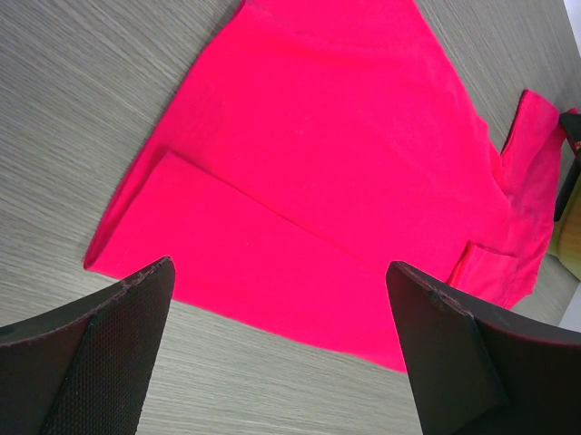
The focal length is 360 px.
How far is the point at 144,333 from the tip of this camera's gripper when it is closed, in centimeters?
5.9

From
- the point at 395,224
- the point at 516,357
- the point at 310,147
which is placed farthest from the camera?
the point at 395,224

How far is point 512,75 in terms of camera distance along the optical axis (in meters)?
0.474

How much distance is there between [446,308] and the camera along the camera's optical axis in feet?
0.310

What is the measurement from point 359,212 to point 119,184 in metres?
0.233

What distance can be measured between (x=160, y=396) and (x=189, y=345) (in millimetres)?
49

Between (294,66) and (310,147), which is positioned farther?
(310,147)

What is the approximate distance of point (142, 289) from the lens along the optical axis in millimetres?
113

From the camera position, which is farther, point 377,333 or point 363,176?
point 377,333

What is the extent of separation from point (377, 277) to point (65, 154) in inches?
12.92

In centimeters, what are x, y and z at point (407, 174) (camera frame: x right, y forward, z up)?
(13.1, 40.2, 5.1)

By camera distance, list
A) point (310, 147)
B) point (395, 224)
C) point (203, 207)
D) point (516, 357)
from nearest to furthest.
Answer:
point (516, 357) < point (203, 207) < point (310, 147) < point (395, 224)

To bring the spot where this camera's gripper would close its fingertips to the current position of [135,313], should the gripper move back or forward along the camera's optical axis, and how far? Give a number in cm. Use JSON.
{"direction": "back", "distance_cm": 4.1}

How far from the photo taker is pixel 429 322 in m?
0.105

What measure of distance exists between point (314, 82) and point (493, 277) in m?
0.443

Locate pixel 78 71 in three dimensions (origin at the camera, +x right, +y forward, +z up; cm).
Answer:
(-13.4, 22.1, 9.3)

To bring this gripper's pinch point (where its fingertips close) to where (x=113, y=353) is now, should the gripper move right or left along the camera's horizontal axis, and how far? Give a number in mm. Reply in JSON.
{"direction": "left", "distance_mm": 44}

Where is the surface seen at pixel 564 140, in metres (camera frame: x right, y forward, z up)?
(0.451, 0.582, 0.132)

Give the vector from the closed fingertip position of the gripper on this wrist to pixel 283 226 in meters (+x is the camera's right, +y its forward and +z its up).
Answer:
(-0.004, 0.180, 0.012)

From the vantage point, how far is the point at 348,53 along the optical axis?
1.062 ft

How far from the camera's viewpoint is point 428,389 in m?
0.107

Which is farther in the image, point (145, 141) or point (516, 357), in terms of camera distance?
point (145, 141)

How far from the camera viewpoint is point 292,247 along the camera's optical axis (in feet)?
1.116

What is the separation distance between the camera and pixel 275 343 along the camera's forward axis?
1.174 feet

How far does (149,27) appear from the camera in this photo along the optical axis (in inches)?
9.31

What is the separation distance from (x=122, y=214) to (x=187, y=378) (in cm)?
15.9

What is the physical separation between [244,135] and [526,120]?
1.463 ft
